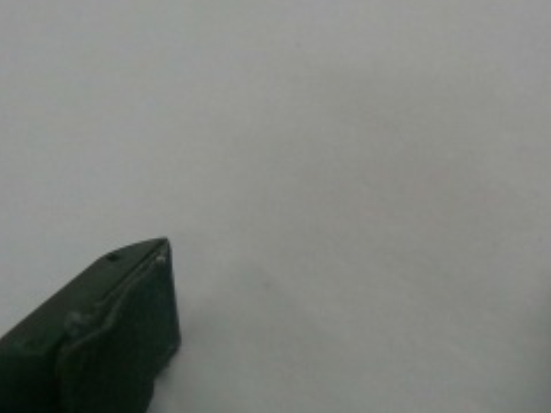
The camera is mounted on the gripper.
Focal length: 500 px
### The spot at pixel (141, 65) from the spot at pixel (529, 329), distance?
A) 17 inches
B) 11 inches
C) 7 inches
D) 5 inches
D

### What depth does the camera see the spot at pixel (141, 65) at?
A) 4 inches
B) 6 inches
B

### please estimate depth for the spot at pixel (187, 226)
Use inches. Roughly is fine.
5 inches.

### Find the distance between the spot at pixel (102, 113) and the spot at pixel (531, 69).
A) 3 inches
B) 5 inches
B

